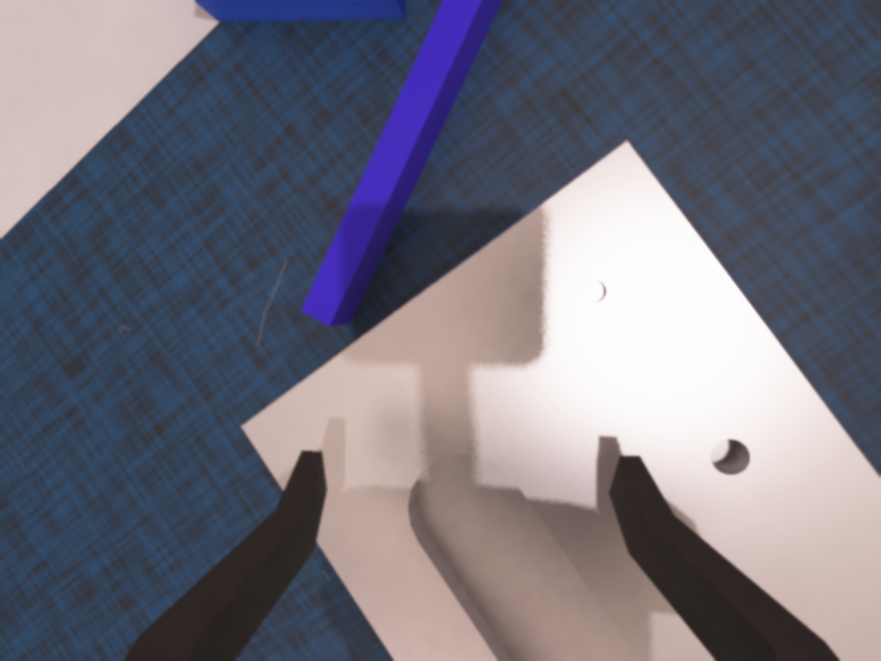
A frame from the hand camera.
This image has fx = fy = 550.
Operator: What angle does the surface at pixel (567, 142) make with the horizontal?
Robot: ~0°.
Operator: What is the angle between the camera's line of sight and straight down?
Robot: ~12°.
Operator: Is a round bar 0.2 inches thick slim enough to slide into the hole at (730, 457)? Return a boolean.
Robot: True
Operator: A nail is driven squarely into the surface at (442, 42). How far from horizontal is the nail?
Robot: ~90°.
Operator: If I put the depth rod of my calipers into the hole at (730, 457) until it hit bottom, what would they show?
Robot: ~0.4 inches.
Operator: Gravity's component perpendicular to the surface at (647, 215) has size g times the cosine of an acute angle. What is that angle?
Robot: ~0°.
